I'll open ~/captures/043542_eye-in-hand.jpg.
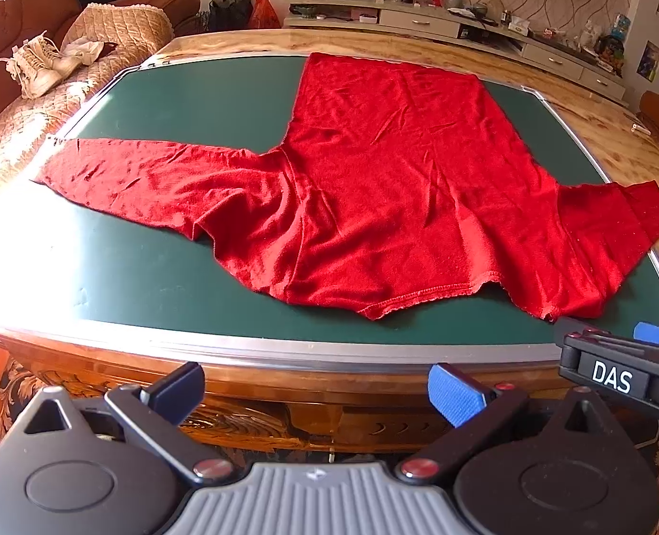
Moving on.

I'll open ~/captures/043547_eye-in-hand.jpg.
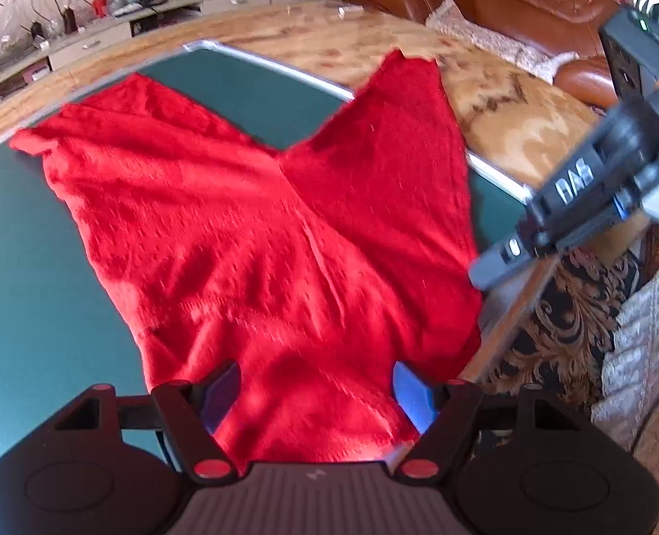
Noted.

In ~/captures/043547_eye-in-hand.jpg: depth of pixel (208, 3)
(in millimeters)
1595 millimetres
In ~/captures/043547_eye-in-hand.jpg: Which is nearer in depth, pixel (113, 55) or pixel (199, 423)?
Pixel (199, 423)
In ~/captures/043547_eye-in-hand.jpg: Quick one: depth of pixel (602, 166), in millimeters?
114 millimetres
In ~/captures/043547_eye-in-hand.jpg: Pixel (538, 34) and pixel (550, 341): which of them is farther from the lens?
Pixel (538, 34)
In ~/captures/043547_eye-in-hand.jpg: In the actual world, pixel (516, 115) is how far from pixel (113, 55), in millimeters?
776 millimetres
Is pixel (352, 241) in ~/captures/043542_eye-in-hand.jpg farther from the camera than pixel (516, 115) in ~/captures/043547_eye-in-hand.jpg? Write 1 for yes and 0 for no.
0
